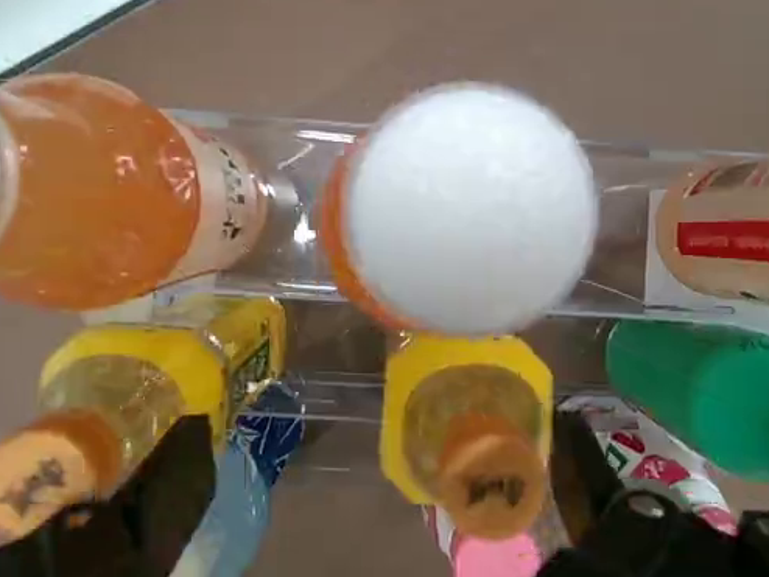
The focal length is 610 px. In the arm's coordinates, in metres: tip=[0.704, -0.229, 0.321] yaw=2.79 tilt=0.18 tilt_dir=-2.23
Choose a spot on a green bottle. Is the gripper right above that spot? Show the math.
Green bottle: at (738, 392)
Going straight down, the gripper lands at: (388, 393)
Gap right in the picture ≈ 0.148 m
Gap up in the picture ≈ -0.020 m
Picture right, in the arm's axes = (cos(yaw), sin(yaw)) = (cos(2.79), sin(2.79)) = (-0.939, 0.344)
Picture up, in the arm's axes = (-sin(yaw), cos(yaw)) = (-0.344, -0.939)
Move = gap right * picture right + gap up * picture up = 0.148 * (-0.939, 0.344) + (-0.020) * (-0.344, -0.939) = (-0.132, 0.070) m
New position = tip + move = (0.704, -0.229) + (-0.132, 0.070) = (0.572, -0.159) m
Distance to move = sqrt((-0.132)^2 + 0.070^2) = 0.149 m
Lined up (within 0.02 m)? 0.149 >= 0.02, so no
